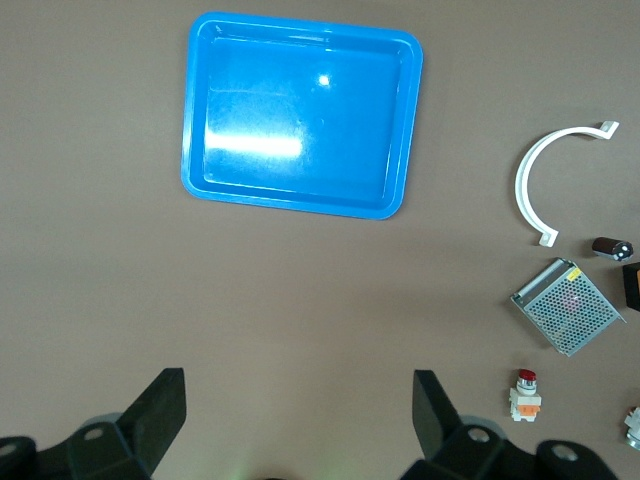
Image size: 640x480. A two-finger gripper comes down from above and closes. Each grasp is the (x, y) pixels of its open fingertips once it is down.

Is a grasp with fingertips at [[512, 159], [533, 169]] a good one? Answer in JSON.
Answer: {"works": true}

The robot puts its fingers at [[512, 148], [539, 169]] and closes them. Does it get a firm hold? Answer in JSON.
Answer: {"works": true}

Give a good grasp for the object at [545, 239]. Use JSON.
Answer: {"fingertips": [[514, 158], [533, 167]]}

